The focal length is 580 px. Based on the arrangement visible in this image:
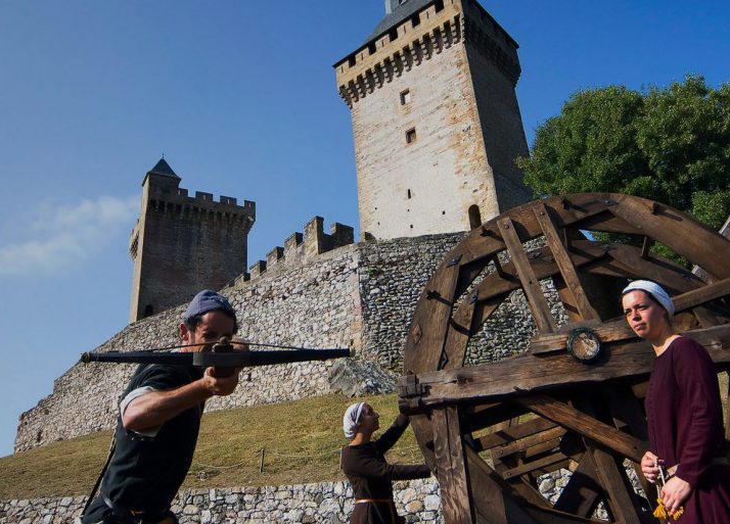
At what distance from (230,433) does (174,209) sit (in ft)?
82.9

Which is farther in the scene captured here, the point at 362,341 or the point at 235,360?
the point at 362,341

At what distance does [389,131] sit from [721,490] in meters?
26.7

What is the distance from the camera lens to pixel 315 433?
12.4 metres

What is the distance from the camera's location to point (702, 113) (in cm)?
1691

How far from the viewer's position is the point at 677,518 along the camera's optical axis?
8.02 feet

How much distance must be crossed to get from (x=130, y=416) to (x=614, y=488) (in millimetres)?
3001

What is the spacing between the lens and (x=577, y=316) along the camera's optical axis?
4938mm

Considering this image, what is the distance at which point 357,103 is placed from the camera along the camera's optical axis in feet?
98.2

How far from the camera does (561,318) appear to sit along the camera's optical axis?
59.6ft

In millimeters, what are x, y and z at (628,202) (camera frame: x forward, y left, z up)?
(4441, -2036, 459)

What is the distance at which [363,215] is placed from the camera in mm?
27807

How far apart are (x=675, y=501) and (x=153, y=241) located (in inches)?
1420

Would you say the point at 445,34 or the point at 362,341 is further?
the point at 445,34

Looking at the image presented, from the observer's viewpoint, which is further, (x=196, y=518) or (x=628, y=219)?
(x=196, y=518)

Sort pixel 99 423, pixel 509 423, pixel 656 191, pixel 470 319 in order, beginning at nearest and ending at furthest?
1. pixel 470 319
2. pixel 509 423
3. pixel 656 191
4. pixel 99 423

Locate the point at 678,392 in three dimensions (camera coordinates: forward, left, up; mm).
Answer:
(2558, -1405, -587)

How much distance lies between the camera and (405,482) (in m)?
7.84

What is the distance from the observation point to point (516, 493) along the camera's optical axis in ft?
13.7

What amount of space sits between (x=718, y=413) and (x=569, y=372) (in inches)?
51.0

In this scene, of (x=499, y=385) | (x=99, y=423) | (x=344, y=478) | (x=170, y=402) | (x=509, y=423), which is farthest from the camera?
(x=99, y=423)

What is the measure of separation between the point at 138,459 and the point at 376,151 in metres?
26.6

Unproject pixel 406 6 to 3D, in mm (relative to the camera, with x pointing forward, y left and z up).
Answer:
(30514, -2178, 13398)
